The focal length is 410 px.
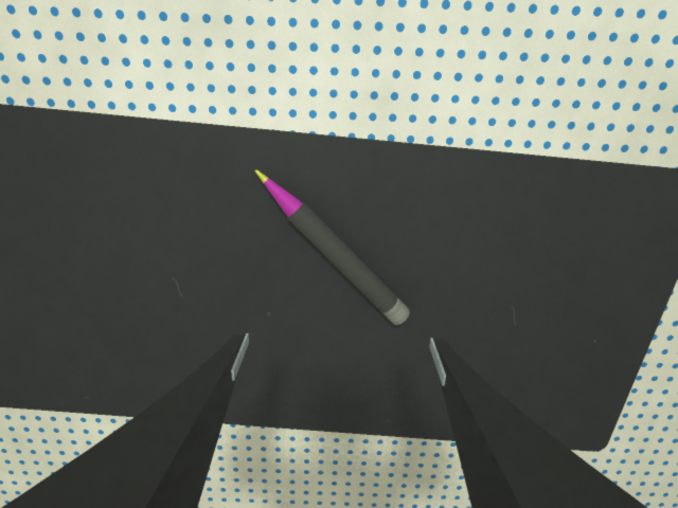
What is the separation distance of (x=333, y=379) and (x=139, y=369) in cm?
14.1

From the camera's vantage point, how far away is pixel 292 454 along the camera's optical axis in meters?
0.322

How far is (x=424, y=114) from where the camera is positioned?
23.2 cm

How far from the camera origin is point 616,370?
29.3 centimetres

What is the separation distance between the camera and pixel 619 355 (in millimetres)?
288

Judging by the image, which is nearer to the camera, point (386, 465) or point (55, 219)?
point (55, 219)

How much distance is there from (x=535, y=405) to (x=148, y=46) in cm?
34.9

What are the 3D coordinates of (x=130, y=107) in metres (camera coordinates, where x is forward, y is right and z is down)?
(0.231, -0.119, -0.084)

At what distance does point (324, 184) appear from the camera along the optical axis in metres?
0.246

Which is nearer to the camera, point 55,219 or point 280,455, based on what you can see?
point 55,219

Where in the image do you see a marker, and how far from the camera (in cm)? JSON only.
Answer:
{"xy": [338, 253], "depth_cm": 24.7}

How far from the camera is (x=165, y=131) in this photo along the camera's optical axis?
23.6cm

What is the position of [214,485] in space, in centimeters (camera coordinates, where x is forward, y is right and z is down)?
(33.5, -10.3, 19.1)

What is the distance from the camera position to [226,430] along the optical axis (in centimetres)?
31.4

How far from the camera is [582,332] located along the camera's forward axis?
0.282 m

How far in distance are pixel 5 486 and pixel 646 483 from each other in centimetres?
52.9

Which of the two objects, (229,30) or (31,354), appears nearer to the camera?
(229,30)

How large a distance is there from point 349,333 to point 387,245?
70 mm
